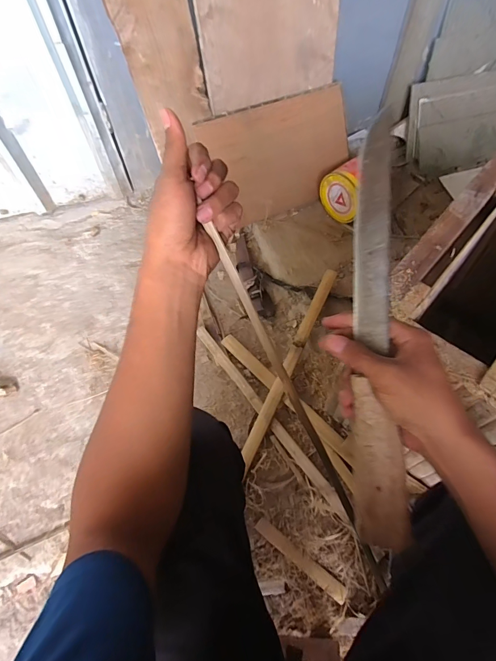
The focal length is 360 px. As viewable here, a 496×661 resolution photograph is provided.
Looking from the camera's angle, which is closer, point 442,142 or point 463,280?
point 463,280

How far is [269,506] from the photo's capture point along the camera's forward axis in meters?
0.769

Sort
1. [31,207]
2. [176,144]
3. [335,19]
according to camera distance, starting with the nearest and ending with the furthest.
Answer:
[176,144] → [335,19] → [31,207]

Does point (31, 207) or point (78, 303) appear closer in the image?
point (78, 303)

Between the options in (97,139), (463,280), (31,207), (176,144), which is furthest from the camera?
(31,207)

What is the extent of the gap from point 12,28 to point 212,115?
1.549 feet

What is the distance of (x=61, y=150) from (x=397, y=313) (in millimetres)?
1112

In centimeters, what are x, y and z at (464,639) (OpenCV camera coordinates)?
(20.2, 28.9, 31.5)

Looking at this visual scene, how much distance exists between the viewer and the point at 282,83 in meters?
1.038

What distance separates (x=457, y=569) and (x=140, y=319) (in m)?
0.389

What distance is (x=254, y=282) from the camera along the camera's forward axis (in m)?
1.026

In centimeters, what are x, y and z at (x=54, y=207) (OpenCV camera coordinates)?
(-63.2, -40.2, 123.4)

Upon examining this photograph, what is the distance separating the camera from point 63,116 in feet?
3.448

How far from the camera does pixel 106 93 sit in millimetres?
1016

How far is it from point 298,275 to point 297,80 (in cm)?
55.5

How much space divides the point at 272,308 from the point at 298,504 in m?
0.514

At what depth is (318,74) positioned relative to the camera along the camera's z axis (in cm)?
105.3

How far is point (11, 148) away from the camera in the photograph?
1059 mm

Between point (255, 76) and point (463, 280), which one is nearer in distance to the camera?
point (463, 280)

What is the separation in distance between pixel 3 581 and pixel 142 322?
772 mm

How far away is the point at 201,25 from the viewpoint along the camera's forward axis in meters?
0.857

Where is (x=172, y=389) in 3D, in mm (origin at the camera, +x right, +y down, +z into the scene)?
(-64, 51, 312)

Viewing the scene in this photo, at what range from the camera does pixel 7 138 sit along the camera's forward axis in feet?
3.401
